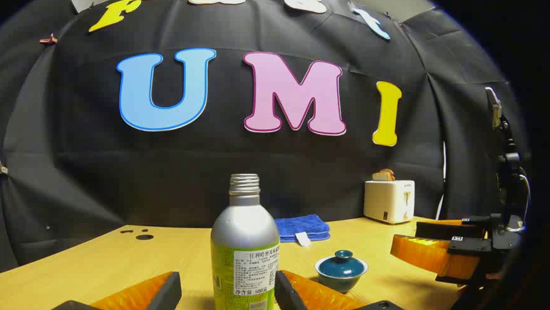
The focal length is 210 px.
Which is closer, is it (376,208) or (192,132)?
(192,132)

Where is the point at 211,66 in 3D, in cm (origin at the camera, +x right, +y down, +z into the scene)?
(-18.2, -32.6, 56.2)

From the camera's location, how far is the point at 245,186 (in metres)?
0.168

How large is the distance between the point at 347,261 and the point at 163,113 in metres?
0.589

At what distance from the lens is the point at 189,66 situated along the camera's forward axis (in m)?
0.533

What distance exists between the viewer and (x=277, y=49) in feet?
2.071

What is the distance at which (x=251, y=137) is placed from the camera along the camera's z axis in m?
0.605

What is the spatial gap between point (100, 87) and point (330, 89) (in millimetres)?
803

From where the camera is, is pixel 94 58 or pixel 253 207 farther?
pixel 94 58

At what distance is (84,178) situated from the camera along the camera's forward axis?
423 mm

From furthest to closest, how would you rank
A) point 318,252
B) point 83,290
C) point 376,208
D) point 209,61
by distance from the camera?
point 376,208
point 209,61
point 318,252
point 83,290

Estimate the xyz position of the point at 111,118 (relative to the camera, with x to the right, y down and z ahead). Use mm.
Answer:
(-484, -152, 460)

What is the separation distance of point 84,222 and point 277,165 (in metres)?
0.699

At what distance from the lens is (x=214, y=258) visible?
0.147 metres

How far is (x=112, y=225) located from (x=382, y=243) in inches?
32.60

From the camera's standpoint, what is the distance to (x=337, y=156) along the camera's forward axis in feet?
2.393

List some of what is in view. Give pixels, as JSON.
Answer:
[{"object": "water bottle", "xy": [245, 266]}]

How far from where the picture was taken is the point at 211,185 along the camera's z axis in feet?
1.874
